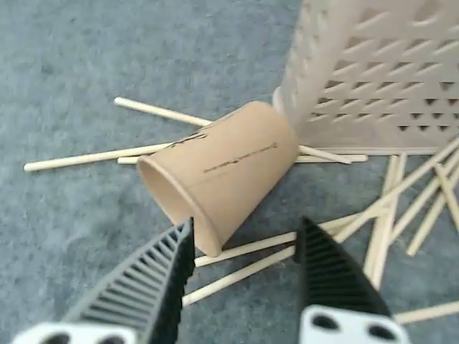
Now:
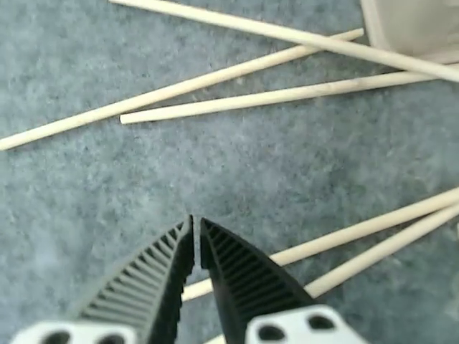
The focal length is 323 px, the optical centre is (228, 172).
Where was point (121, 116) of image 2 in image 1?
[119, 158]
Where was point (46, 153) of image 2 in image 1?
[60, 176]
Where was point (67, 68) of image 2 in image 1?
[86, 126]
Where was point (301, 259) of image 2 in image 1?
[223, 259]
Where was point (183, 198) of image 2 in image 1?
[151, 214]
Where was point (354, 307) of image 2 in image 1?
[254, 293]
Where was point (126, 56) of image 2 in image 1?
[127, 124]
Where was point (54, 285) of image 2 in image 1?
[47, 265]
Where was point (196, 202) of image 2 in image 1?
[160, 217]
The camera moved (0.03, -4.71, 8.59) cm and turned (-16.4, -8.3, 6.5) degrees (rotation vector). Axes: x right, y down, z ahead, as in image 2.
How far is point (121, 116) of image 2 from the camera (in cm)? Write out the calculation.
Same point in image 1: (119, 158)
Lens distortion: small
Corrected for the turn = (119, 158) rotated by (16.4, 8.3, -6.5) degrees = (159, 74)
Parallax in y = 74 - 116 = -42 px
Pixels from centre = 74 - 172 = -98 px
Depth = (focal length * move down - pixels from centre * move ahead) / parallax = (323 * (-4.71) - (-98) * 8.59) / (-42) = (-1521.33 - (-841.82)) / (-42) = -679.51 / (-42) = 16.2 cm
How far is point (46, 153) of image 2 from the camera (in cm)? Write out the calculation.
Same point in image 1: (60, 176)
Lens distortion: small
Corrected for the turn = (60, 176) rotated by (16.4, 8.3, -6.5) degrees = (108, 100)
Parallax in x = 108 - 46 = 62 px
Pixels from centre = 108 - 228 = -120 px
Depth = (focal length * move right - pixels from centre * move ahead) / parallax = (323 * 0.03 - (-120) * 8.59) / 62 = (9.69 - (-1030.8)) / 62 = 1040.49 / 62 = 16.8 cm
